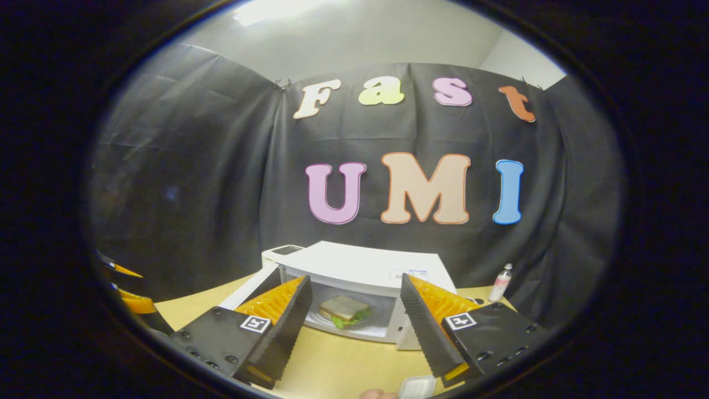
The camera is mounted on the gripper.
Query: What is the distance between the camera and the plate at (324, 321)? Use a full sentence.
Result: The camera's distance to the plate at (324, 321) comes out to 393 mm.
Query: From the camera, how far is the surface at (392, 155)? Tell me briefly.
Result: The surface at (392, 155) sits 714 mm from the camera.
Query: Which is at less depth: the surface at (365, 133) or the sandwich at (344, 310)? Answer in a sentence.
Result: Between the surface at (365, 133) and the sandwich at (344, 310), the one that comes first in depth is the sandwich at (344, 310).
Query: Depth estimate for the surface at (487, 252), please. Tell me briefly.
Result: The depth of the surface at (487, 252) is 595 mm.
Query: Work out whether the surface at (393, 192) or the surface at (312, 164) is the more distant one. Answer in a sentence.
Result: In this photo, of the surface at (393, 192) and the surface at (312, 164), the more distant one is the surface at (312, 164).
